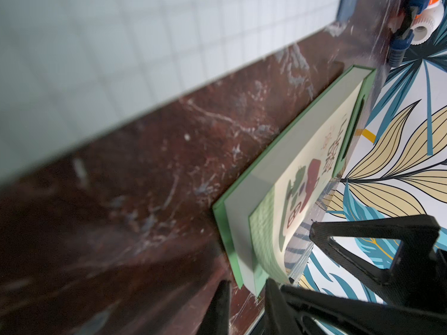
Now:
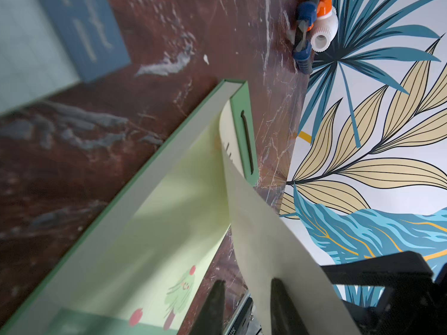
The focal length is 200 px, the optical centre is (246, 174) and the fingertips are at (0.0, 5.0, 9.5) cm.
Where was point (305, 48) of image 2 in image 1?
[407, 37]
